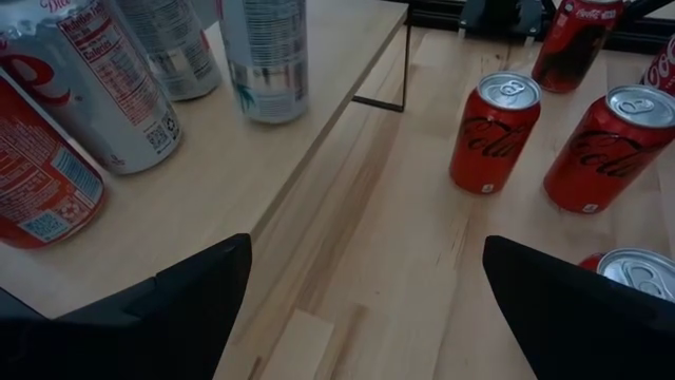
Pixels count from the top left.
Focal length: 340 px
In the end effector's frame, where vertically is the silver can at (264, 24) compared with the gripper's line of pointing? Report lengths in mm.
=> up by 80
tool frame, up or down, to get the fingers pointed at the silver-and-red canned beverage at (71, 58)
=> up
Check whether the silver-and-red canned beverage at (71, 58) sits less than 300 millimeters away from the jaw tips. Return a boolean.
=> true
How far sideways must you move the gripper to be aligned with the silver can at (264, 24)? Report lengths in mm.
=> left by 55
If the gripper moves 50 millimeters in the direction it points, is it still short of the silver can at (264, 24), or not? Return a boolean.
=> true
